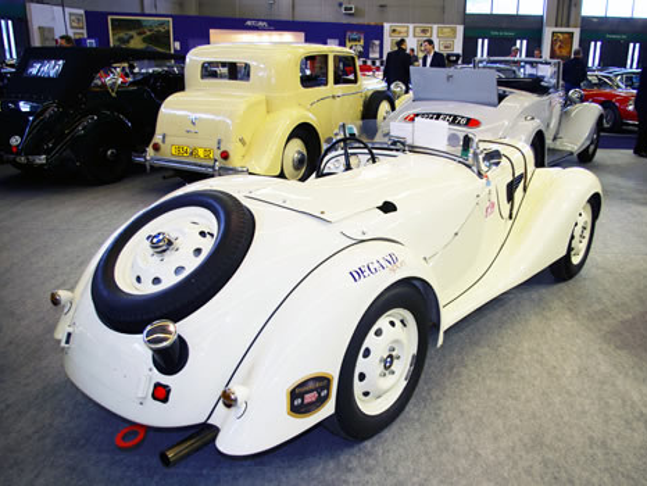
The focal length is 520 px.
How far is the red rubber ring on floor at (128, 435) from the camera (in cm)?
211.6
